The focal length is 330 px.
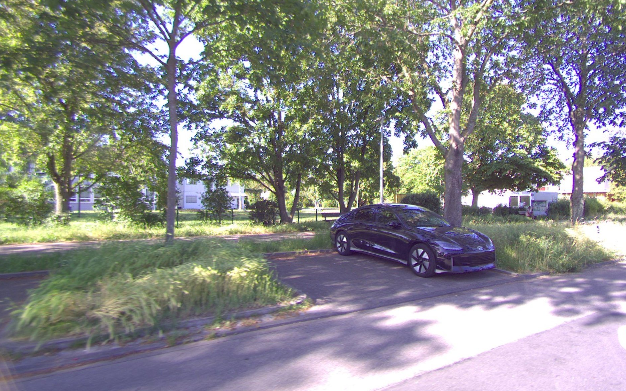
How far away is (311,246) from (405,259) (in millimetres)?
3274

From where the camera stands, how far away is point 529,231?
27.9 ft

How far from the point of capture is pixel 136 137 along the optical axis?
43.1ft

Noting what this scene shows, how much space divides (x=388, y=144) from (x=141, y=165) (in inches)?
1512

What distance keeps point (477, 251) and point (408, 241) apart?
1.41 meters

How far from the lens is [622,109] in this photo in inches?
669

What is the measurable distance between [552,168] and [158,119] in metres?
30.1

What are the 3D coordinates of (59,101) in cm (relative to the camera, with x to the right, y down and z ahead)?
(-872, -311, 1143)

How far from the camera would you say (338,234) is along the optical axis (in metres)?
9.68

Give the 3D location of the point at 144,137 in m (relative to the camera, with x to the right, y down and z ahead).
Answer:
(-6.67, -2.19, 13.11)

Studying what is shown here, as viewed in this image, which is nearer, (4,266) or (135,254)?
(135,254)

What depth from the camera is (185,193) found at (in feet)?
204

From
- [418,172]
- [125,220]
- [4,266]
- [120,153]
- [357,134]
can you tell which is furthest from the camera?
[418,172]

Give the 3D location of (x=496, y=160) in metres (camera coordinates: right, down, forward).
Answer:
(13.95, -2.55, 24.91)

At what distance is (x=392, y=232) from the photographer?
7780mm

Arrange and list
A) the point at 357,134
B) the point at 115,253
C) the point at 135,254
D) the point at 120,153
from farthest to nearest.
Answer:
the point at 357,134 > the point at 120,153 > the point at 135,254 > the point at 115,253

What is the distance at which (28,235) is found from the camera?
11209mm

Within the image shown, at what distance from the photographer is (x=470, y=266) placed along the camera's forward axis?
6665 millimetres

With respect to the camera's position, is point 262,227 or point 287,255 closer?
point 287,255

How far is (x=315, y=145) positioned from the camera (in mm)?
17173

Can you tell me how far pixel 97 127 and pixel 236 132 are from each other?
5.14 m

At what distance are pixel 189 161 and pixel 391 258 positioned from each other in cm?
1098

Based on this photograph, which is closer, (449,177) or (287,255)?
(287,255)
